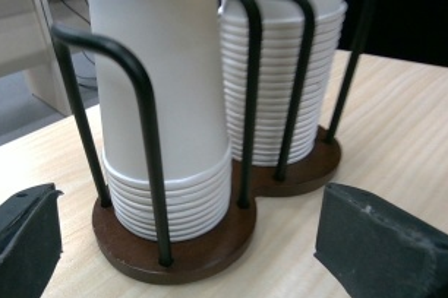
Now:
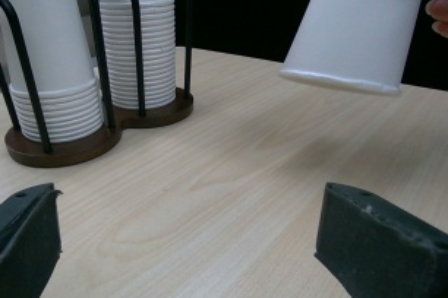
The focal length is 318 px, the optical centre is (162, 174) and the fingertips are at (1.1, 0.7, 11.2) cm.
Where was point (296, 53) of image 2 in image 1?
out of view
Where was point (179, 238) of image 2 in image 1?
out of view
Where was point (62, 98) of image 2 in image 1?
[190, 187]
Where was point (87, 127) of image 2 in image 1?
[215, 217]
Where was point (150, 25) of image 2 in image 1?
[317, 51]
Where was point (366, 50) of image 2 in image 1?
out of view
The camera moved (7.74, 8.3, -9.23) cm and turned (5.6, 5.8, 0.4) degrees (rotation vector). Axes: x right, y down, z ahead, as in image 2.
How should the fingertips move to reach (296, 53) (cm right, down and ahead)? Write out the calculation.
Match in image 1: out of view, so can't triangulate
Depth by eye: about 21.3 cm
Right of the camera = (x - centre x) * depth / focal length = (296 - 162) * 21.3 / 318 = 9.0 cm
Down from the camera = (y - centre y) * depth / focal length = (53 - 174) * 21.3 / 318 = -8.1 cm
Offset = (right, down, depth) - fingertips = (9.0, -8.1, 21.3) - (1.1, 0.7, 11.2) = (7.9, -8.8, 10.1) cm
Between the fingers? no
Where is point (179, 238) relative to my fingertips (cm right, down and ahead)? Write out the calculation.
Match in image 1: out of view, so can't triangulate
Depth by eye: about 18.8 cm
Right of the camera = (x - centre x) * depth / focal length = (179 - 162) * 18.8 / 318 = 1.0 cm
Down from the camera = (y - centre y) * depth / focal length = (238 - 174) * 18.8 / 318 = 3.8 cm
Offset = (right, down, depth) - fingertips = (1.0, 3.8, 18.8) - (1.1, 0.7, 11.2) = (-0.1, 3.1, 7.6) cm
Between the fingers? no
